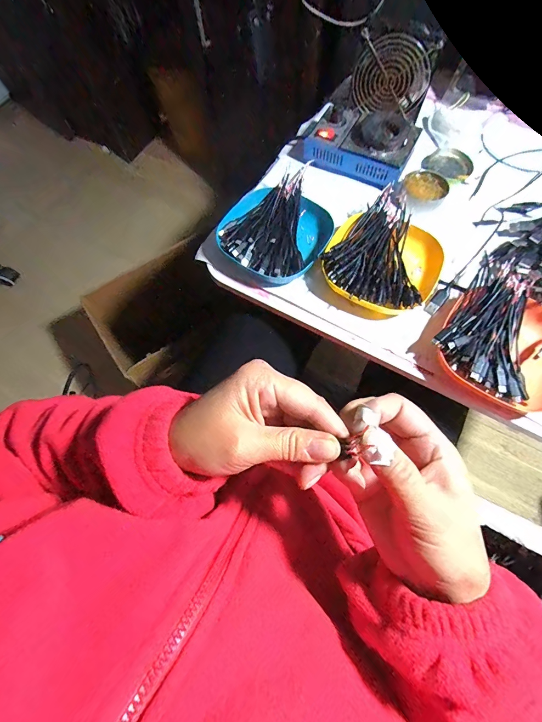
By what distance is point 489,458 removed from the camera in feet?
2.73

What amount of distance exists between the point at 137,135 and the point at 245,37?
496mm

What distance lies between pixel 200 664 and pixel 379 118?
2.009 feet

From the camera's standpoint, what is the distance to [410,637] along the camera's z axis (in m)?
0.19

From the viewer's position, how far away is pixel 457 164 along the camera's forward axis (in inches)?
19.85

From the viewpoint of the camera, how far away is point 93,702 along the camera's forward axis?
0.15 metres

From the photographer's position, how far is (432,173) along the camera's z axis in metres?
0.48

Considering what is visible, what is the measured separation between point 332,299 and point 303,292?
0.04 metres

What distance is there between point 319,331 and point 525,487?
2.534ft

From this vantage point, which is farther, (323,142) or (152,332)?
(152,332)

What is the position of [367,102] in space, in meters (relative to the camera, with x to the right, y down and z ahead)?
(0.158, -0.422, 0.534)

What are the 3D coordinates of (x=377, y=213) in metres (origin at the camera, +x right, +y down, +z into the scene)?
(0.138, -0.192, 0.425)

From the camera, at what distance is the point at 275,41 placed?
2.318 ft

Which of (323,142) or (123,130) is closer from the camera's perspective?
(323,142)

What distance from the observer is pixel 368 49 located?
482 millimetres

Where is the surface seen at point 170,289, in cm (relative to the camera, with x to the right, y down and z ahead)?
(-24.6, -17.6, 80.3)

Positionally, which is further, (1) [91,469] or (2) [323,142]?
(2) [323,142]

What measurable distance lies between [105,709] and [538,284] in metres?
0.51

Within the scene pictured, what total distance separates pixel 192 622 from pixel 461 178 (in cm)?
62.0

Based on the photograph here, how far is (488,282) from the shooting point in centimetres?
38.9

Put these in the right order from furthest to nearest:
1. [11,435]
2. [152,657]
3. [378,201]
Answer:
1. [378,201]
2. [11,435]
3. [152,657]

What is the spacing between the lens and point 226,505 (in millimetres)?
262

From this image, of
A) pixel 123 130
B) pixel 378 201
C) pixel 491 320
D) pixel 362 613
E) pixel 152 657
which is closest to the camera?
pixel 152 657
